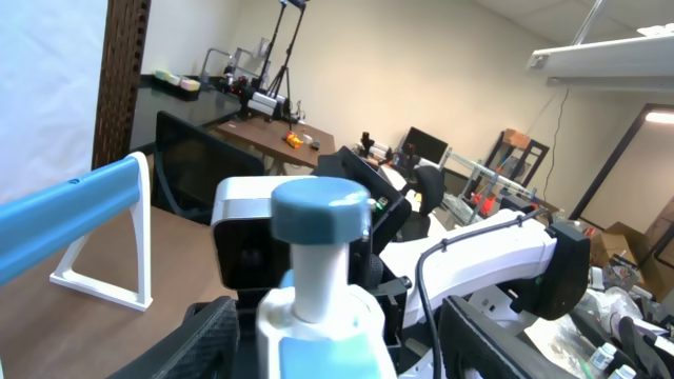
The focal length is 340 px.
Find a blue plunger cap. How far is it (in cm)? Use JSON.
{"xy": [319, 204], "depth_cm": 6.0}
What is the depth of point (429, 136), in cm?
378.9
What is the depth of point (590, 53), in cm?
211.3
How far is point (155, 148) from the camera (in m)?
1.22
